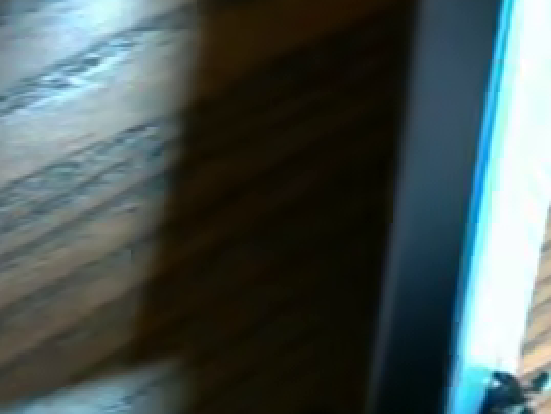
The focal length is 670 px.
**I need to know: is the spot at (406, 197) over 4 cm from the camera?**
yes

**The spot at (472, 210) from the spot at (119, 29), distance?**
4.7 cm

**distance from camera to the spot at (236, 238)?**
9.9 cm

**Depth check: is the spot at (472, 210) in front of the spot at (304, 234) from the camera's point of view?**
yes

